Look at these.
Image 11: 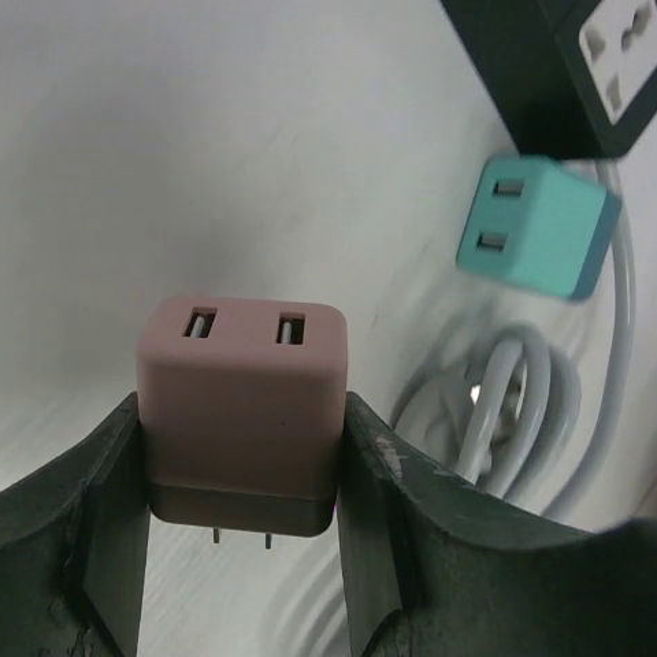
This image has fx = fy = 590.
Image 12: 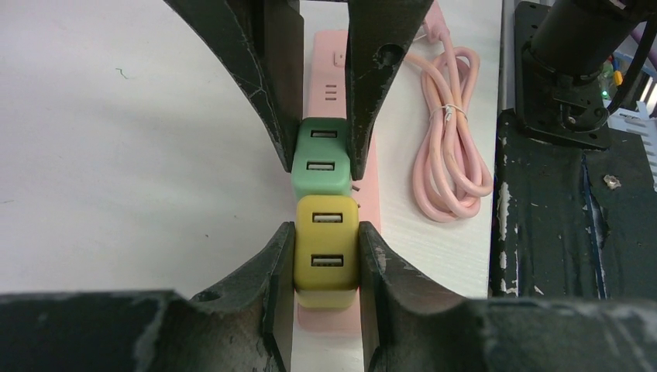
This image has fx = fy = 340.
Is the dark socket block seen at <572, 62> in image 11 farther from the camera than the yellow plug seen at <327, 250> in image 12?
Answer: Yes
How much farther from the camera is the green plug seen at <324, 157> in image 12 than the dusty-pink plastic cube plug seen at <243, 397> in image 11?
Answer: 0.039 m
